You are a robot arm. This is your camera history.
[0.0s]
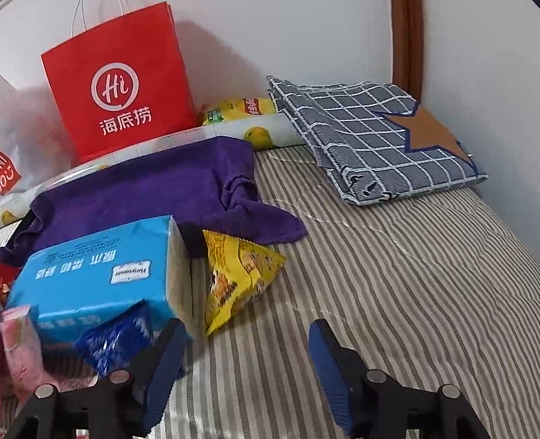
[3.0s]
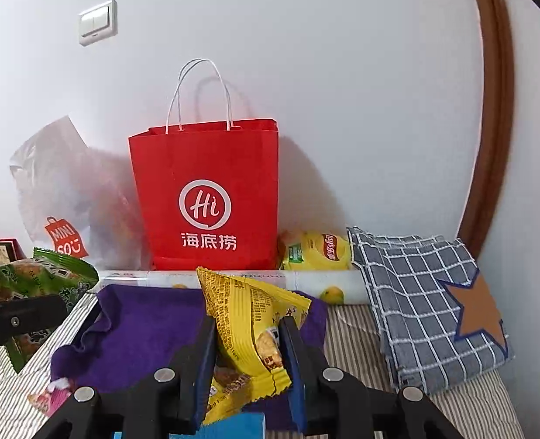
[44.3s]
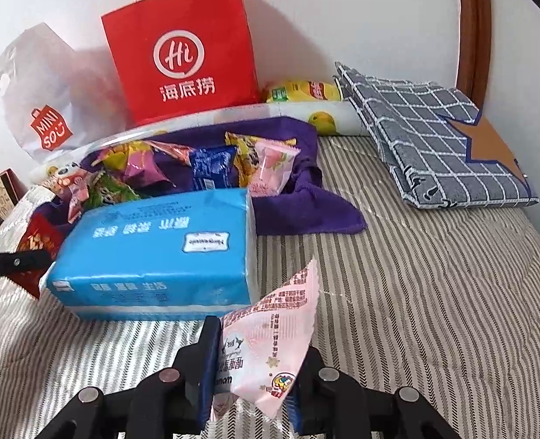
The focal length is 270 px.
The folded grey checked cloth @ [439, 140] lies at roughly 12.4 inches from the camera.
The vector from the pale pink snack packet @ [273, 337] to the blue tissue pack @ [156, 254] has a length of 4.0 inches.
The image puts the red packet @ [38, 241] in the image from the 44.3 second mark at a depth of 7.1 inches.
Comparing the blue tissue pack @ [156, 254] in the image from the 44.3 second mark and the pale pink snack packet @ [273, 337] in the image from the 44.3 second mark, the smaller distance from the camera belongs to the pale pink snack packet.
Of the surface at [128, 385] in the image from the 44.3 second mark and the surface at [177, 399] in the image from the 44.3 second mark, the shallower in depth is the surface at [177, 399] in the image from the 44.3 second mark.
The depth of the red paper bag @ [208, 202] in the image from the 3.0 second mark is 16.1 inches.
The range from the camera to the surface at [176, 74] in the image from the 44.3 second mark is 14.9 inches.
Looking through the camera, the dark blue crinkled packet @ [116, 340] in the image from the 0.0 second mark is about 4.6 inches away.
